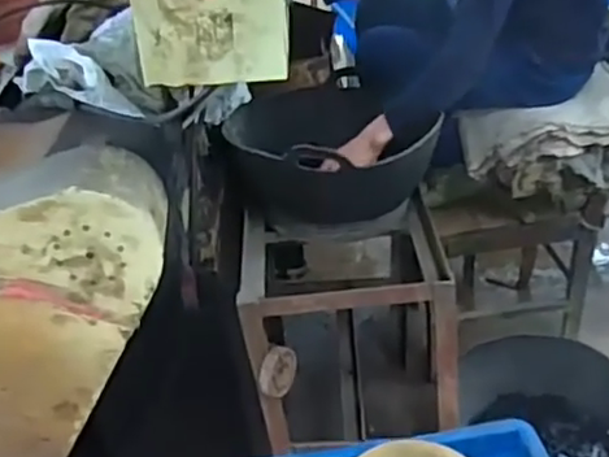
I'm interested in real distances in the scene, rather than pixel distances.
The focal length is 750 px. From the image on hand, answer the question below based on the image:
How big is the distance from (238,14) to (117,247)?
15.38 inches

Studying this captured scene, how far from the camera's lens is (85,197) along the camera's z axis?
3.593 ft

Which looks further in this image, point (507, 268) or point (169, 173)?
point (507, 268)

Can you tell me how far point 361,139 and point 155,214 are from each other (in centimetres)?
49.3

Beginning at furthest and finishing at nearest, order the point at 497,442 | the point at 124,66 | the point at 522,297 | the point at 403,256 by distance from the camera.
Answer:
the point at 522,297 > the point at 403,256 > the point at 124,66 > the point at 497,442

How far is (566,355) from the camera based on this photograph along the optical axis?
1721mm

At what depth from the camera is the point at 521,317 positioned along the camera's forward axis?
2.016 meters

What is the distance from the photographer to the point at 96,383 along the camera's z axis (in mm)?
1262

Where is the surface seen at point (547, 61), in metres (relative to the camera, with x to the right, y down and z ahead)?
(0.505, -0.350, 1.591)

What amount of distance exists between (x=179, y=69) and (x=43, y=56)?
0.398m

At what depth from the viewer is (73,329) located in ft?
3.977

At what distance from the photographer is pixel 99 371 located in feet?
4.086

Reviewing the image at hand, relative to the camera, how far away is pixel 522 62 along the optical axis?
156.3 centimetres

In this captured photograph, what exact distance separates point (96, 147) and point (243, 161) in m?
0.434

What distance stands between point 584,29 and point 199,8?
96.6cm

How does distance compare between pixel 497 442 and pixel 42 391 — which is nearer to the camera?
pixel 497 442

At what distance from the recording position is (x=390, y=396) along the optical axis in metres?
2.037

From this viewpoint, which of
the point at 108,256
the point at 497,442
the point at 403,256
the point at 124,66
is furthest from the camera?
the point at 403,256

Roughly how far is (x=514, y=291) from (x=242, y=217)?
3.649 feet

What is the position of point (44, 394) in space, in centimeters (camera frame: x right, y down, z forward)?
(-44.6, 28.2, 126.6)

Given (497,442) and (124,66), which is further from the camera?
(124,66)

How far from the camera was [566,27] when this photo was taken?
1.585 meters

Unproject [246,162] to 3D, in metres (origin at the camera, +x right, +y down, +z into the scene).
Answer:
(-0.125, -0.138, 1.572)
